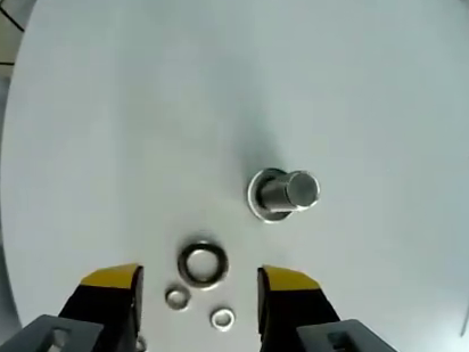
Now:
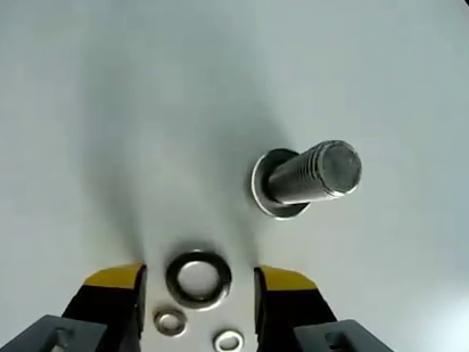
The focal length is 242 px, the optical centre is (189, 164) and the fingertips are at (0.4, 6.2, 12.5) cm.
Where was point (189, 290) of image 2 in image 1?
[195, 272]
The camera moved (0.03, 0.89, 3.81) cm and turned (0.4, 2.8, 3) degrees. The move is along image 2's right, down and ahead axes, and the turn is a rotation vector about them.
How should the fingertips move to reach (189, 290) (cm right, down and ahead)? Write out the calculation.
In image 1: (195, 272)
Lens distortion: too large to triangulate
Depth by eye ≈ 12.0 cm
Right of the camera ≈ 0.0 cm
Down from the camera ≈ 6.9 cm
From the fingertips = (right, down, depth) - fingertips = (0.0, 6.9, 12.0) - (0.4, 6.2, 12.5) = (-0.4, 0.7, -0.5) cm
If I closed now, would that point be between the fingertips? yes
